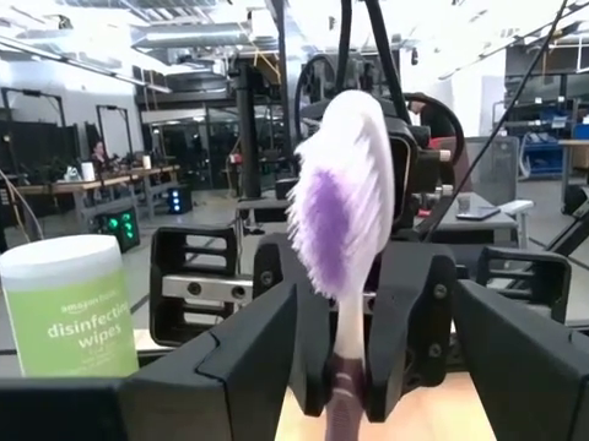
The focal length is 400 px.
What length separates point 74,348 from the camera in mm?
412

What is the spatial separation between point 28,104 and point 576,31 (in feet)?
21.458

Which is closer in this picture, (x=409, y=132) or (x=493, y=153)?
(x=409, y=132)

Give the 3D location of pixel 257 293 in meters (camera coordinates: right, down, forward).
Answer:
(-0.015, 0.031, 0.171)

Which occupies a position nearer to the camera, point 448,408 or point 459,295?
point 459,295

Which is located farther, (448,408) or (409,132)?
(448,408)

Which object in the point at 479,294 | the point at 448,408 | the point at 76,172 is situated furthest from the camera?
the point at 76,172

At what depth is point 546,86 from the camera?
5.093 m

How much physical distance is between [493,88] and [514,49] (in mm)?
634

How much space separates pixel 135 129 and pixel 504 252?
5.853m

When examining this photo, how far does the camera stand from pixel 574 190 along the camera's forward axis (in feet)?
15.561

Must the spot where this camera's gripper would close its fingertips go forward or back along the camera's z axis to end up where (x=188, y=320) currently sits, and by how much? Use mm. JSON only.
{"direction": "forward", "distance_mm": 88}

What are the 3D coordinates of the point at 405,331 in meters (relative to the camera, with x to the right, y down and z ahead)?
(0.037, 0.037, 0.129)

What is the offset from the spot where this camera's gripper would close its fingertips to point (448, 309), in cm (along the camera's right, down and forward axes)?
(4.3, 1.7, 5.2)

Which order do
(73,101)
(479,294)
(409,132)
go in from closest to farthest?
1. (479,294)
2. (409,132)
3. (73,101)

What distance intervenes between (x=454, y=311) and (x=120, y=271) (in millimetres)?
423

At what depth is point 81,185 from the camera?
415.5 centimetres

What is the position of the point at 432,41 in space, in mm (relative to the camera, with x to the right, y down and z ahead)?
(1687, -2193, 4695)

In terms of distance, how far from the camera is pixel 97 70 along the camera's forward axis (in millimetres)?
5084

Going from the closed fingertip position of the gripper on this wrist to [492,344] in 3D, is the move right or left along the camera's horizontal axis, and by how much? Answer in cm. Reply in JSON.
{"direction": "right", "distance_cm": 2.0}

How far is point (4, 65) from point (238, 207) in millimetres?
4984

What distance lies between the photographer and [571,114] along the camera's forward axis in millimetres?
5098

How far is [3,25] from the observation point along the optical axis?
453.8 centimetres

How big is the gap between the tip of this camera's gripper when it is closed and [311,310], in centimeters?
2.7

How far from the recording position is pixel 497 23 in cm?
451.9

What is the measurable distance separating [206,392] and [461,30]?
5510mm

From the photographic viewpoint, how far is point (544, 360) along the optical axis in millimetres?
62
